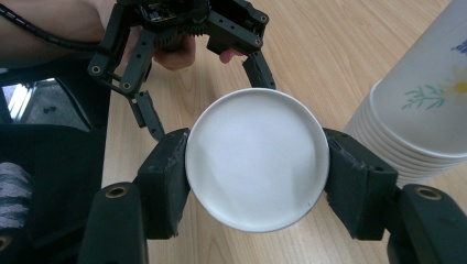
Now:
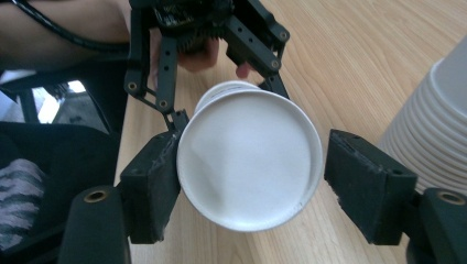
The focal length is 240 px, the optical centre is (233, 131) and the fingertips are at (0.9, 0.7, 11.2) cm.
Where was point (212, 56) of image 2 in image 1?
[190, 55]
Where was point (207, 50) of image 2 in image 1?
[186, 48]
